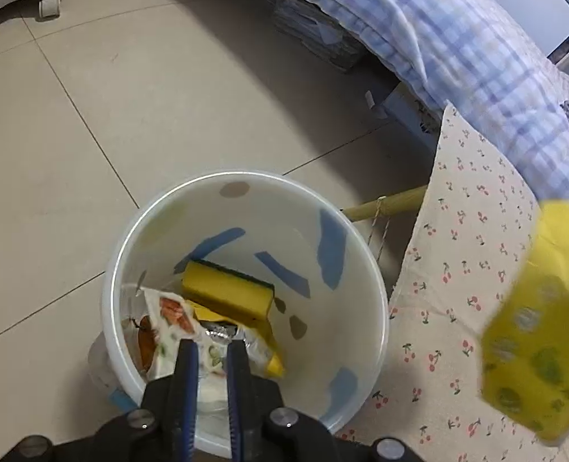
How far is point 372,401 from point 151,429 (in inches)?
7.34

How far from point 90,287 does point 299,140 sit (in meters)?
0.500

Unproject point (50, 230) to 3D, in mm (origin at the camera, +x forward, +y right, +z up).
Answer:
(433, -345, 7)

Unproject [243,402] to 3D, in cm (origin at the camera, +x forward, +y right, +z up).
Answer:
(8.0, -0.9, -4.3)

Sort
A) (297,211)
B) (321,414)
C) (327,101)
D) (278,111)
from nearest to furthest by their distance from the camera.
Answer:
1. (321,414)
2. (297,211)
3. (278,111)
4. (327,101)

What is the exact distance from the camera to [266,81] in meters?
0.759

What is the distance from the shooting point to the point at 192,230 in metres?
0.269

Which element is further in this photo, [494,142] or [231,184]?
[494,142]

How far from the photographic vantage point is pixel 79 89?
550mm

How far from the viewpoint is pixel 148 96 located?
1.991 ft

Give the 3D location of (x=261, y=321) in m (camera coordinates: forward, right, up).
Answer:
(0.319, -0.020, -0.085)

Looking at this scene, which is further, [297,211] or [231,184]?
[297,211]

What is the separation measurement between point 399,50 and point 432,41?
0.215 feet

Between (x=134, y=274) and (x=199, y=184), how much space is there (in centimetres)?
7.5

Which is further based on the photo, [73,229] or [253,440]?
[73,229]

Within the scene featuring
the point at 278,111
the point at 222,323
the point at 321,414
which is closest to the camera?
the point at 321,414

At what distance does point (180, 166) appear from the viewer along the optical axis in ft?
1.877

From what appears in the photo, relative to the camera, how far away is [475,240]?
0.320 meters

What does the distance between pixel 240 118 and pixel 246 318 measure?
0.477 metres

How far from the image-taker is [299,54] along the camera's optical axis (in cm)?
86.6

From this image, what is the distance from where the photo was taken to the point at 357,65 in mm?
952

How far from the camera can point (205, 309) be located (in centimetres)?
31.3

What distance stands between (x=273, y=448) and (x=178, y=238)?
217mm
